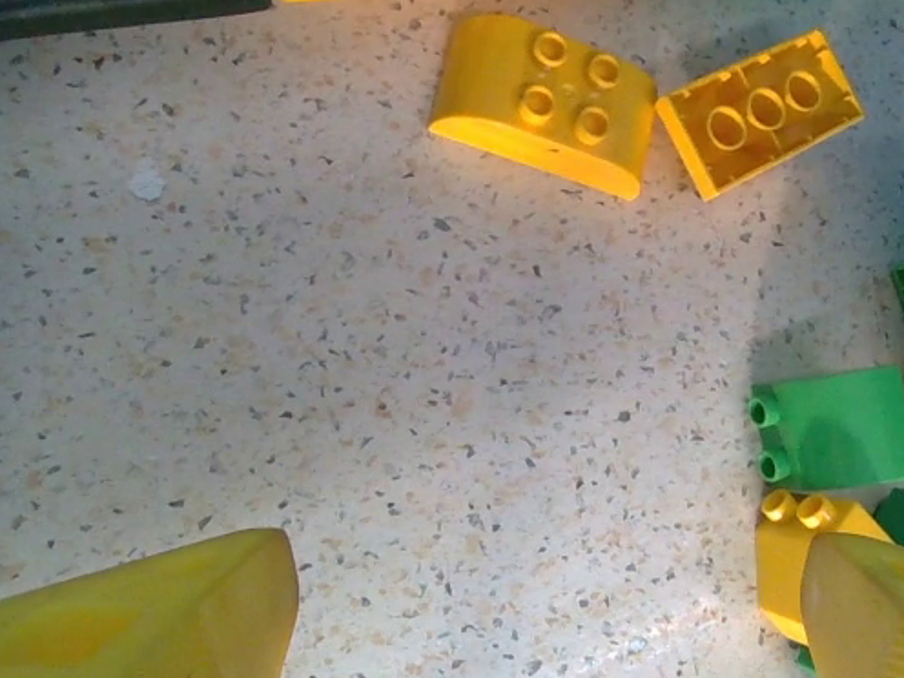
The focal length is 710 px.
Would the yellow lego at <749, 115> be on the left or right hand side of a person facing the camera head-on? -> Left.
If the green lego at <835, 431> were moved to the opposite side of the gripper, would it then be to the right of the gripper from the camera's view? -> No.
